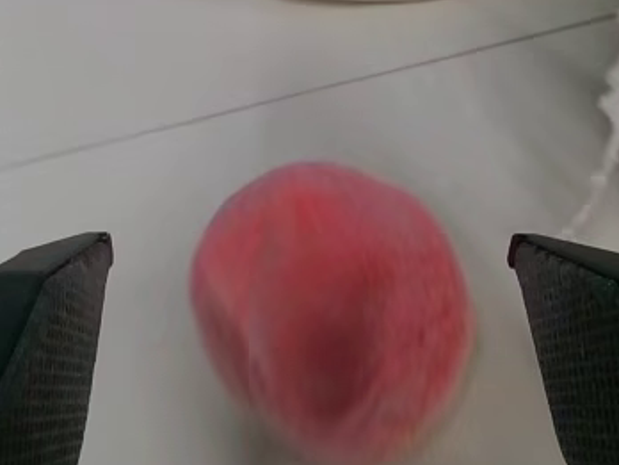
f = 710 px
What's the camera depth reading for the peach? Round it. Roughly 0.14 metres.
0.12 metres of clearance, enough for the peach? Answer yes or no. Yes.
